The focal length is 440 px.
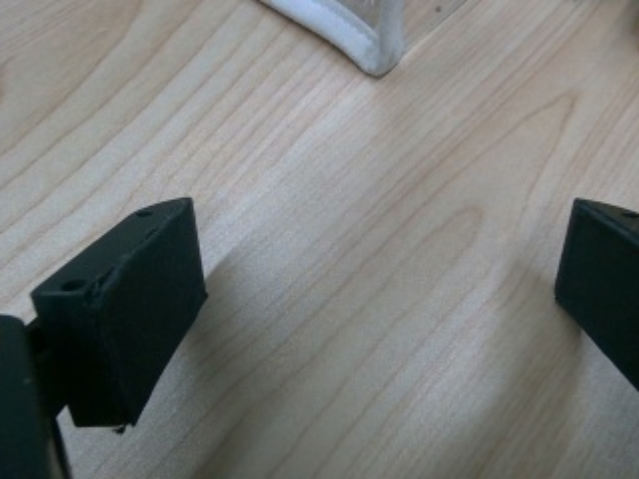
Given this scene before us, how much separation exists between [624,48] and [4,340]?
0.538 feet

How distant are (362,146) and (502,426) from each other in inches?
2.93

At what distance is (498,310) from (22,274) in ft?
0.365

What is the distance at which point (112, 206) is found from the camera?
11.3cm

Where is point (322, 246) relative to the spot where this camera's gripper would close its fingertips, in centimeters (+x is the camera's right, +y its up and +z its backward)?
(-1.2, -0.6, 0.2)

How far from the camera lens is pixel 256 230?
0.353ft

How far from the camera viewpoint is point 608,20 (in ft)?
0.423

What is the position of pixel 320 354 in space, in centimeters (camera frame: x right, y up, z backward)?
(0.0, -2.5, -9.5)

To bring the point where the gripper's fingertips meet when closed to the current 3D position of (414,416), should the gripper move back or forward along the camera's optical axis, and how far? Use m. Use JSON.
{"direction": "back", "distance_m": 0.018}

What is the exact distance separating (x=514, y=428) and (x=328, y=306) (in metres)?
0.047

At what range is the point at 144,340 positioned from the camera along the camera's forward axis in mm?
68

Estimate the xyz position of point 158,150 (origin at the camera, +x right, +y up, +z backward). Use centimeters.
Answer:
(-4.2, 2.4, -11.8)

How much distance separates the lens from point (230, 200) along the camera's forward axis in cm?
11.1

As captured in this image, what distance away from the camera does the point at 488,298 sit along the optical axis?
0.097 metres

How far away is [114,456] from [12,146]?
85 mm

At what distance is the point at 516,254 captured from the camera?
10.1cm

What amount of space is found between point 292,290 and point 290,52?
2.87 inches

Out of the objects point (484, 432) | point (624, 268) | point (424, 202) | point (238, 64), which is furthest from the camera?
point (238, 64)

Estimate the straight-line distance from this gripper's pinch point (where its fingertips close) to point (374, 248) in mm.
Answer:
7

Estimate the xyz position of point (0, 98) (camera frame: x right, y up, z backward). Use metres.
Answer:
(-0.089, 0.039, -0.128)

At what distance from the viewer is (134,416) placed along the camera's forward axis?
0.065 meters

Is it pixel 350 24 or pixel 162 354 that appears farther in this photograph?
pixel 350 24

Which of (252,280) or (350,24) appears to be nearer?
(252,280)

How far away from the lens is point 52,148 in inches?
4.75

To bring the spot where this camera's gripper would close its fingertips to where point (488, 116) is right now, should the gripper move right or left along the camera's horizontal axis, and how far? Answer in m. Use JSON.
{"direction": "right", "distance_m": 0.034}

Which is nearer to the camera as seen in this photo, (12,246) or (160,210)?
(160,210)

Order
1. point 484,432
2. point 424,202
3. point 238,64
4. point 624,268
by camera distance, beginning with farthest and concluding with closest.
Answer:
point 238,64, point 424,202, point 484,432, point 624,268
